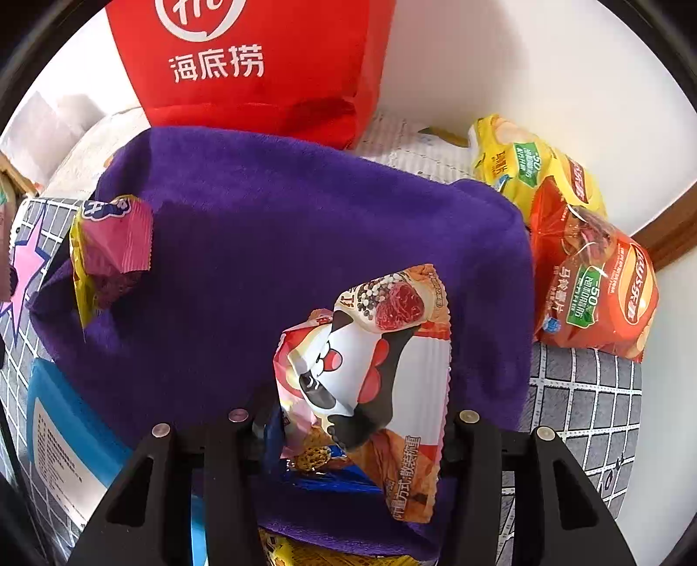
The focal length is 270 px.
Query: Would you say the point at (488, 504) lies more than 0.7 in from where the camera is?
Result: yes
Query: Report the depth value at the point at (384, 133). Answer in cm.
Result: 22.8 cm
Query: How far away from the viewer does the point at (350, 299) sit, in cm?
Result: 8.6 cm
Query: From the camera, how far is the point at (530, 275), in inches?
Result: 5.3 in
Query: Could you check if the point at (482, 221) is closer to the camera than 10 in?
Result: yes
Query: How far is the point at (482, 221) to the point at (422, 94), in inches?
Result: 7.0 in
